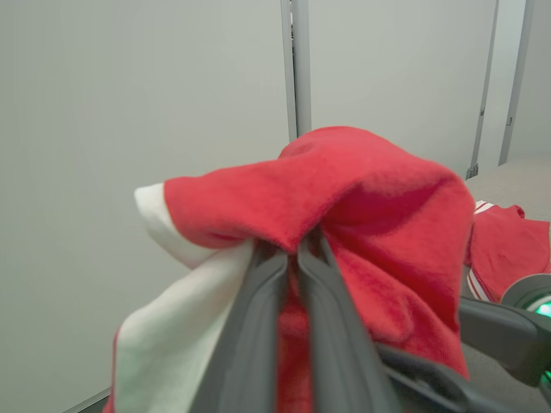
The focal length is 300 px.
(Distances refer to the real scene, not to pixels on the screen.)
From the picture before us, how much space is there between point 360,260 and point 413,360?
0.033 meters

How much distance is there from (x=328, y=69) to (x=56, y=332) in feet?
2.741

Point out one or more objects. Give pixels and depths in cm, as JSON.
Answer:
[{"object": "held garment", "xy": [349, 191], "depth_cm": 9.4}]

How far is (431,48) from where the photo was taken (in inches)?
37.63

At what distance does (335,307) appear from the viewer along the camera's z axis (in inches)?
2.57

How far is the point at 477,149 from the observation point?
126.4cm

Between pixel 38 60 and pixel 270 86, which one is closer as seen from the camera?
pixel 38 60

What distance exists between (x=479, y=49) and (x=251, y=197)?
1.467m

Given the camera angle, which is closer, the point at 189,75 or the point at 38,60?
the point at 38,60

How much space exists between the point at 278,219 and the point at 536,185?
0.939 m

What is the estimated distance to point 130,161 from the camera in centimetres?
57.9

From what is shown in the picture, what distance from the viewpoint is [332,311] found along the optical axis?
2.54 inches

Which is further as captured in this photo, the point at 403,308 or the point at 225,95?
the point at 225,95

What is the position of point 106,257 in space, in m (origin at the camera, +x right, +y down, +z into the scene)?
(-0.328, 0.099, 0.608)

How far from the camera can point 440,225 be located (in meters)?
0.102

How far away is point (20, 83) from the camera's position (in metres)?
0.460

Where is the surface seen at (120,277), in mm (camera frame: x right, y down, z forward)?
(-314, 145, 635)

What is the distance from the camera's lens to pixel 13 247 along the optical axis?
51.9 centimetres
